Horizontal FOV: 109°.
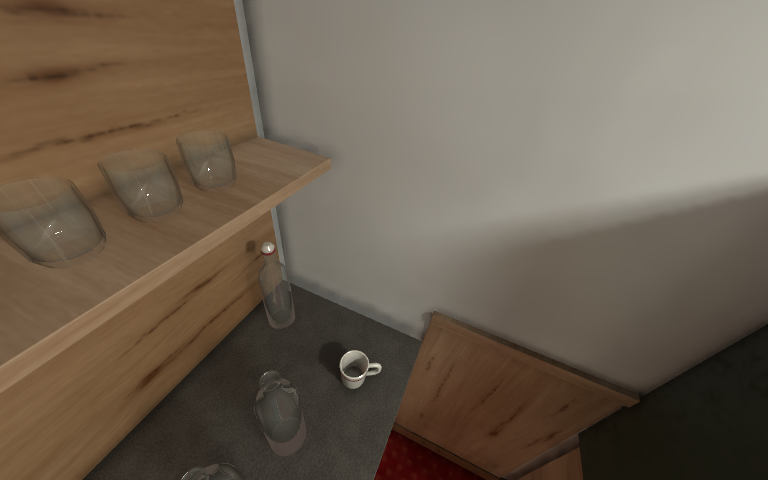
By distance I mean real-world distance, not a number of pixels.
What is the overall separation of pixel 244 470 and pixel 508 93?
2.893 feet

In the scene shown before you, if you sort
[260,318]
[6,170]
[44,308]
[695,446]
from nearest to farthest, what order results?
[44,308]
[6,170]
[695,446]
[260,318]

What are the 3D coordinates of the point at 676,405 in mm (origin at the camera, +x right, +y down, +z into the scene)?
(627, 355, 595)

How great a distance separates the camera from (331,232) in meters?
0.80

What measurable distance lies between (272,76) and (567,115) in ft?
1.89

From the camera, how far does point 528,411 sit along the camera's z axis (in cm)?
89.3

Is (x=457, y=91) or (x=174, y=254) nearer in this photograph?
(x=174, y=254)

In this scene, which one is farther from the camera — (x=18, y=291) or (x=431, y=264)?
(x=431, y=264)

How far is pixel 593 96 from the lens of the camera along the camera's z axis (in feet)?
1.35

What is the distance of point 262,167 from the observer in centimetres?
54.3

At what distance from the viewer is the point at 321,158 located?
0.60m

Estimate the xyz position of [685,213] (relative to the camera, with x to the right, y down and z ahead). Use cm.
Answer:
(48.6, -4.3, 44.7)

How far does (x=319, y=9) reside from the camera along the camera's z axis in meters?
0.49

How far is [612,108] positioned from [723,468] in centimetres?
63.9

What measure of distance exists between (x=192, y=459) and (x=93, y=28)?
2.515ft

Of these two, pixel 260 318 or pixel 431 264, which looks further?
pixel 260 318

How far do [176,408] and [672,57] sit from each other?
43.52 inches

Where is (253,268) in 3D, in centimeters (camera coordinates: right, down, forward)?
(-38.0, 8.3, 80.7)

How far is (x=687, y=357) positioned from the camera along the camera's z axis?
0.58m

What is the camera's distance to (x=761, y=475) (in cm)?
42.7

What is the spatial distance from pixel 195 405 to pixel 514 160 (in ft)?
2.90

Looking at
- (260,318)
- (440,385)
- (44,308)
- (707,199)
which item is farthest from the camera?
(440,385)

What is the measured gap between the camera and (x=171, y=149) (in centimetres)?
48.9
